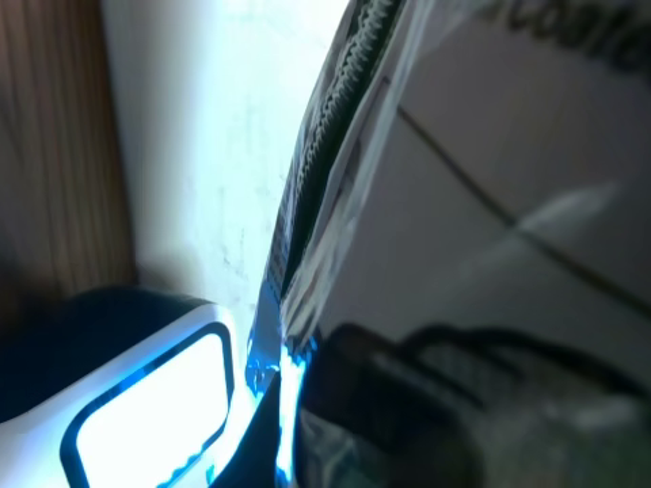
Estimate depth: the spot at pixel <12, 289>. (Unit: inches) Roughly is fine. 8 inches
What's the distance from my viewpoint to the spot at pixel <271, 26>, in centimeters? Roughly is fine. 21 centimeters
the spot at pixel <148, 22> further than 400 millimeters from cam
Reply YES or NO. NO
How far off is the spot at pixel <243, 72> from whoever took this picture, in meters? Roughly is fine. 0.22 meters
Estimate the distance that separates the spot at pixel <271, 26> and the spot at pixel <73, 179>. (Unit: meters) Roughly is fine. 0.13 meters
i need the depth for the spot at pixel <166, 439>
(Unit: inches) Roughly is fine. 8 inches
